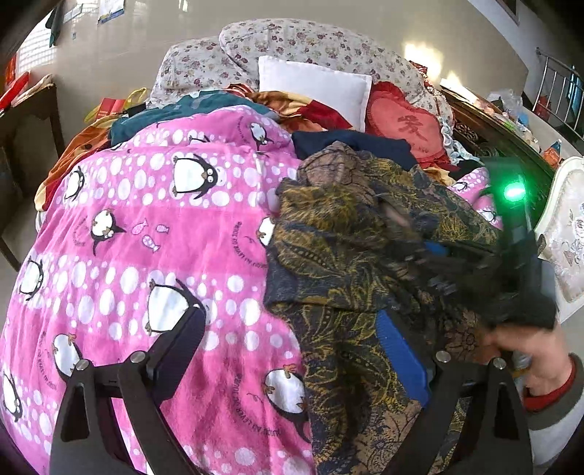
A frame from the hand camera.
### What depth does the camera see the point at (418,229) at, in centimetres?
23.5 cm

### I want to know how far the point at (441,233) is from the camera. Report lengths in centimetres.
24.8 cm

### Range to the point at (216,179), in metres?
0.218 m

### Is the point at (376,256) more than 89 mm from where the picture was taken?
yes

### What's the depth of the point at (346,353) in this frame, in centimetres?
15.2 cm

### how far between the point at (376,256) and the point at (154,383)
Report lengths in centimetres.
19.0 cm

